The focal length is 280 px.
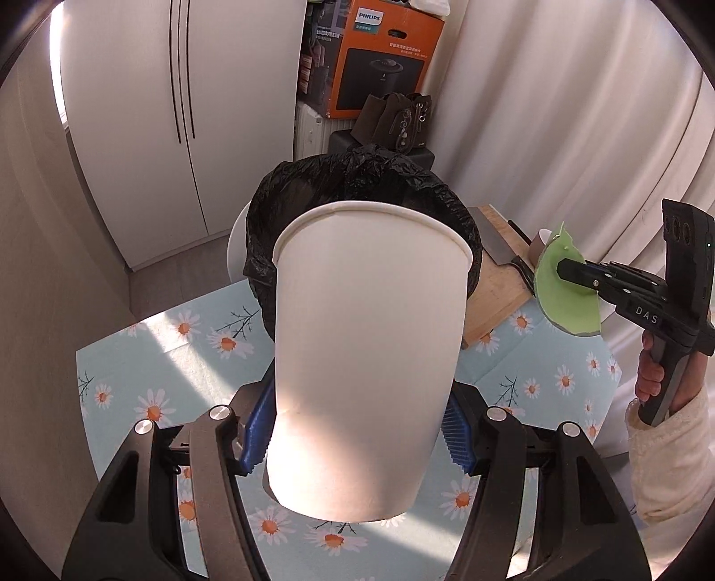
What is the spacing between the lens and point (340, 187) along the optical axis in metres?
0.355

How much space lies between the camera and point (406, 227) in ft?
0.257

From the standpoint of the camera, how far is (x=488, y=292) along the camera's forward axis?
0.457 metres

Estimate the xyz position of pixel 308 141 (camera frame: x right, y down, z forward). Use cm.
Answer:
(-21.9, -68.1, 111.6)

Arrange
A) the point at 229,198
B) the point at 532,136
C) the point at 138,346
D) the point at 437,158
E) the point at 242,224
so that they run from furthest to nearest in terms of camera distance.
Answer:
the point at 229,198
the point at 437,158
the point at 532,136
the point at 242,224
the point at 138,346

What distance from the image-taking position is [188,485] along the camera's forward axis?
224mm

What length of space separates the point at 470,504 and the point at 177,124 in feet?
4.542

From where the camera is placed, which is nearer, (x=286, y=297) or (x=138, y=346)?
(x=286, y=297)

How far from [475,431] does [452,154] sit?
1178mm

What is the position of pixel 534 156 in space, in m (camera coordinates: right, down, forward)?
(0.615, -0.463, 0.724)

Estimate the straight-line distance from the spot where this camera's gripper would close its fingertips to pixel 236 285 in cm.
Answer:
32.9

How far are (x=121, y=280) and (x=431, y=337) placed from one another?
1.505 metres

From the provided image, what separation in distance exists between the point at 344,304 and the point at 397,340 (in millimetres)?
17

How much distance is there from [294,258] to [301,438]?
0.173 feet

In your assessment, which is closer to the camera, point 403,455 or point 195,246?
point 403,455

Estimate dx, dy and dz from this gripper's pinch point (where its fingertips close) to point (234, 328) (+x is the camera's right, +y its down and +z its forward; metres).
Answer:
(-0.171, 0.018, 0.229)

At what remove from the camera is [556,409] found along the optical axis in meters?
0.359

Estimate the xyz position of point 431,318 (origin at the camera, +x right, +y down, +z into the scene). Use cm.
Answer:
(2.2, 0.8, 7.9)

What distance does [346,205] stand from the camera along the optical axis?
0.255 ft

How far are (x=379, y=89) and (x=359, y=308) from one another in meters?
1.144

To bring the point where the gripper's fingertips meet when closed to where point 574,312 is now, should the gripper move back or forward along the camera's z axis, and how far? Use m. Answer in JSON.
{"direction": "forward", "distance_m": 0.035}

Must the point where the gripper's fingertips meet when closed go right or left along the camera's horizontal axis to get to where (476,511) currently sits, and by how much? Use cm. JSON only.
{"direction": "right", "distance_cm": 2.8}

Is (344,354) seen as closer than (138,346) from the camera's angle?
Yes

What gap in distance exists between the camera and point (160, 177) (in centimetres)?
90.2

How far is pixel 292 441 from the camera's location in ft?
0.228

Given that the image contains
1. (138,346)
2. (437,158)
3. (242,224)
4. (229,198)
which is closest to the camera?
(138,346)

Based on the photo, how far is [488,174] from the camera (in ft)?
2.941
